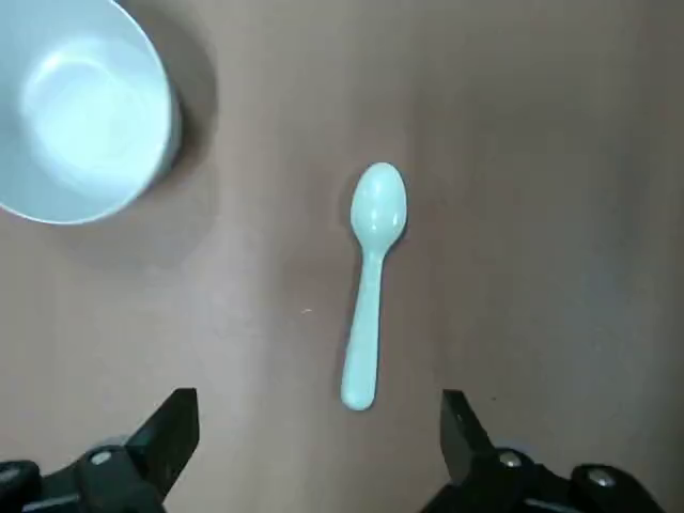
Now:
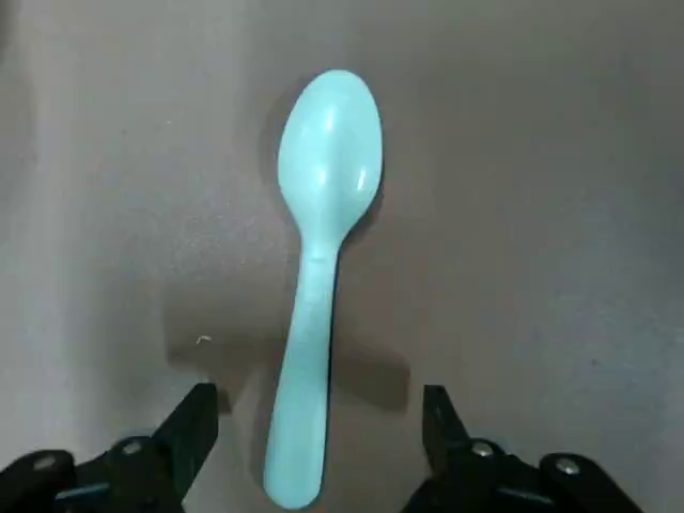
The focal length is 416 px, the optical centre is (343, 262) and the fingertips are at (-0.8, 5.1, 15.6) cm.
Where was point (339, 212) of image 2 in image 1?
[384, 236]
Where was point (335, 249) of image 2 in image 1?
[381, 258]
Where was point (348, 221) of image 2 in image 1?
[389, 241]
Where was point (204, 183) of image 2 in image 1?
[308, 223]
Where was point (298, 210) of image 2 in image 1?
[361, 235]
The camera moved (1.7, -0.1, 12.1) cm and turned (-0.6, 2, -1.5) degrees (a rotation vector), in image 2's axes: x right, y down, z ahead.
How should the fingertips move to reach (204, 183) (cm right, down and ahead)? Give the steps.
Match in image 1: (308, 223)
Lens distortion: small
Corrected for the turn = (308, 223) rotated by (0.6, -2, 1.5) degrees = (294, 217)
Shift in x = 294 − 204 = 90 px
Pixels from centre = 294 − 343 = -49 px
Depth = (focal length × move right − pixels from centre × move ahead) ÷ shift = (416 × 1.7 − (-49) × 12.1) ÷ 90 = (707.2 − (-592.9)) ÷ 90 = 1300.1 ÷ 90 = 14.4 cm
Right of the camera = (x − centre x) × depth ÷ focal length = (204 − 343) × 14.4 ÷ 416 = -4.8 cm
Down from the camera = (y − centre y) × depth ÷ focal length = (183 − 262) × 14.4 ÷ 416 = -2.7 cm
From the fingertips = (right, down, depth) − fingertips = (-4.8, -2.7, 14.4) − (-0.8, 5.1, 15.6) = (-4.0, -7.8, -1.2) cm
Between the fingers? no
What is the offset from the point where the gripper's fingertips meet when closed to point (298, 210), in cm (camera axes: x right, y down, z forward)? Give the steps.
Match in image 1: (361, 235)
Lens distortion: small
Corrected for the turn = (361, 235) rotated by (0.6, -2, 1.5) degrees = (347, 231)
Shift in x = 347 − 298 = 49 px
Pixels from centre = 347 − 343 = 4 px
Depth = (focal length × move right − pixels from centre × move ahead) ÷ shift = (416 × 1.7 − 4 × 12.1) ÷ 49 = (707.2 − 48.4) ÷ 49 = 658.8 ÷ 49 = 13.4 cm
Right of the camera = (x − centre x) × depth ÷ focal length = (298 − 343) × 13.4 ÷ 416 = -1.4 cm
Down from the camera = (y − centre y) × depth ÷ focal length = (210 − 262) × 13.4 ÷ 416 = -1.7 cm
From the fingertips = (right, down, depth) − fingertips = (-1.4, -1.7, 13.4) − (-0.8, 5.1, 15.6) = (-0.6, -6.8, -2.2) cm
Between the fingers? no
